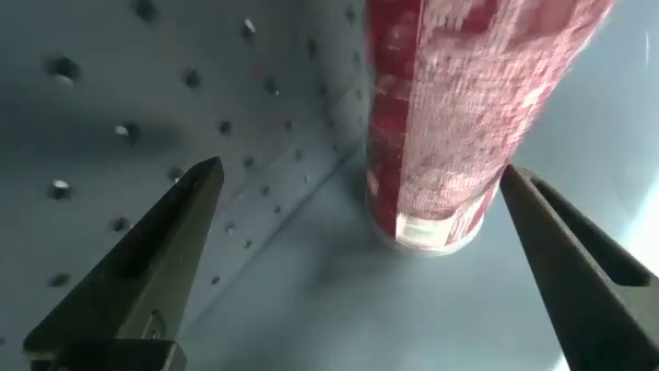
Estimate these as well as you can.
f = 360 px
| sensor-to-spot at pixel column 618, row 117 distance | 226 mm. |
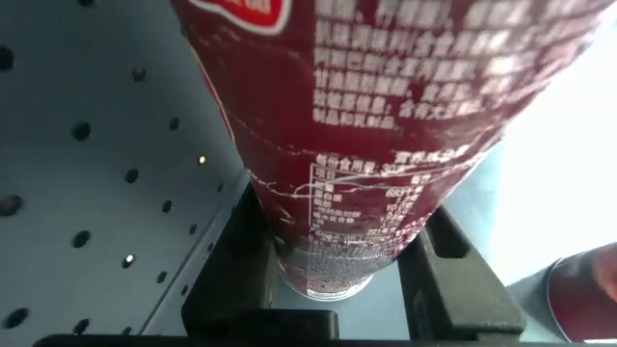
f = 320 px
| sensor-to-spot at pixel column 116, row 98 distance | 96 mm. |
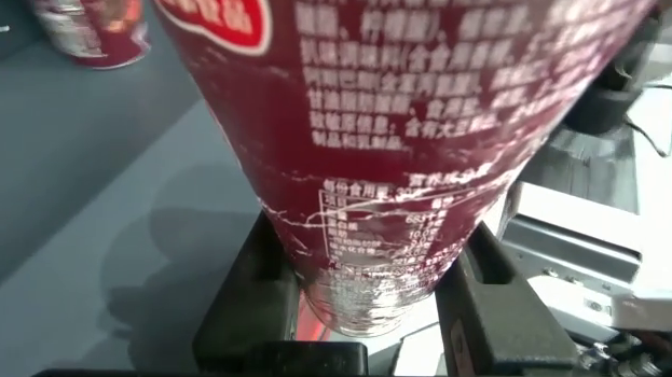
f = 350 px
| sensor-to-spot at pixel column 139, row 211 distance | 219 mm. |
